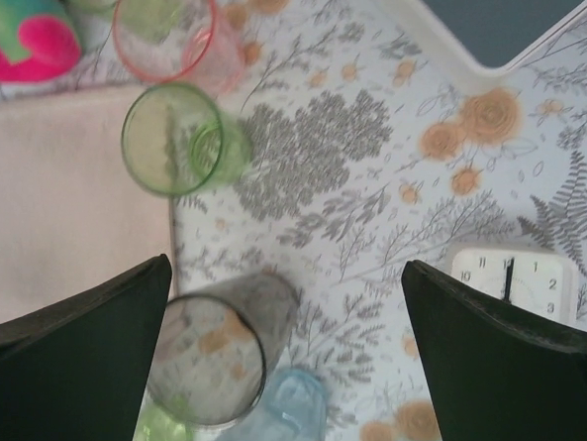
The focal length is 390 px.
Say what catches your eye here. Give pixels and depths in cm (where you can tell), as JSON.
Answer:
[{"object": "grey-white box", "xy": [486, 21], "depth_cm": 26.3}, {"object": "grey glass", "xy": [214, 357]}, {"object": "white clock", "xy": [516, 278], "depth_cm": 29.0}]

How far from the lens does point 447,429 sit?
109 mm

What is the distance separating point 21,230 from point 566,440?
50.0 centimetres

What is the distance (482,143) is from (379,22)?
0.134m

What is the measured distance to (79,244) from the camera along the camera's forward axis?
0.408 meters

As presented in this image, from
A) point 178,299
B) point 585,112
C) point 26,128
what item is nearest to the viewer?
point 178,299

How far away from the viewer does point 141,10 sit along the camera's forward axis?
325mm

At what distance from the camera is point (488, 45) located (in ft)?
0.860

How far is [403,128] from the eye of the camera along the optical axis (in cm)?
33.0

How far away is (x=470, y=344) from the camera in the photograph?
0.310 feet

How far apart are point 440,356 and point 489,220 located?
24.0cm

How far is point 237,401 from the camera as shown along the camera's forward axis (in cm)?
23.0

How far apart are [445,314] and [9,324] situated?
0.354 feet

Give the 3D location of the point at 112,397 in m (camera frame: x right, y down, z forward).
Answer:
(-0.048, 0.047, 0.102)

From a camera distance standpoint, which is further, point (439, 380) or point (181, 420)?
point (181, 420)

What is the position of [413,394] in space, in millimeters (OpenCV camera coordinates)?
(105, 152, 341)

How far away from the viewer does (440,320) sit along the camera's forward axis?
0.113 metres

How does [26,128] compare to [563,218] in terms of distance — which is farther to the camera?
[26,128]
